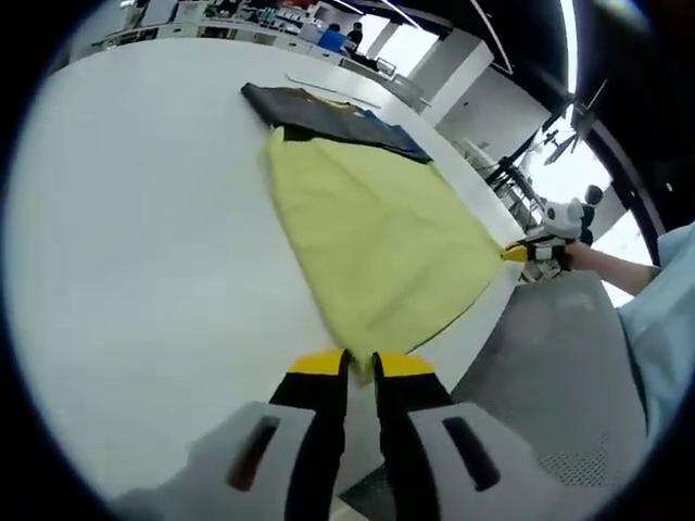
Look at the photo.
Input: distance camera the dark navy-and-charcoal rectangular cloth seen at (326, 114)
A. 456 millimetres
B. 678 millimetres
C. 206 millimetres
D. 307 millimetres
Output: D
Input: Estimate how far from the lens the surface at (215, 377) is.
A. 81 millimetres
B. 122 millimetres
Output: A
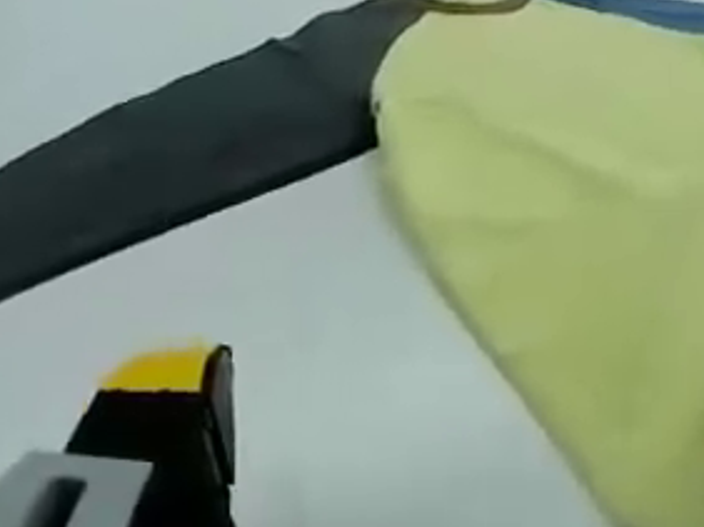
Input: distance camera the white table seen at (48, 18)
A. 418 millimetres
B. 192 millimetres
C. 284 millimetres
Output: A
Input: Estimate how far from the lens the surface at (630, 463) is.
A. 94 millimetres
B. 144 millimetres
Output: B
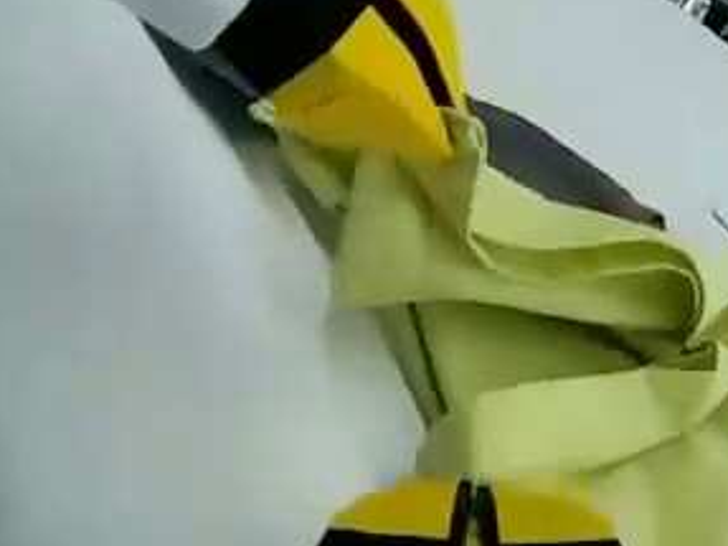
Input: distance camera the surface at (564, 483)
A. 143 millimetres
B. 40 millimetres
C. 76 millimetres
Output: A
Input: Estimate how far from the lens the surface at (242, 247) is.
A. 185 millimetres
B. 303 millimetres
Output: A
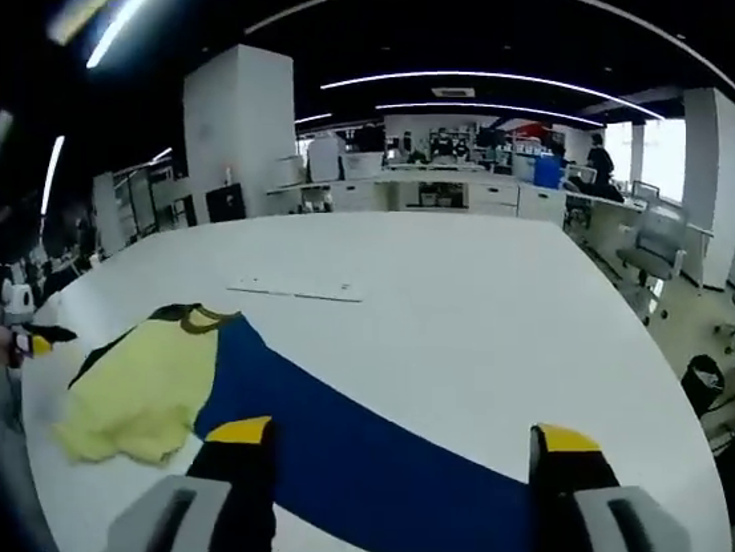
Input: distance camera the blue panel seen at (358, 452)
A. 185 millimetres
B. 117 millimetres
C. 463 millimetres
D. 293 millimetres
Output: A
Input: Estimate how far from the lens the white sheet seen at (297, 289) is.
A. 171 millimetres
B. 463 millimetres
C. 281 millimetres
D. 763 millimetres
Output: B
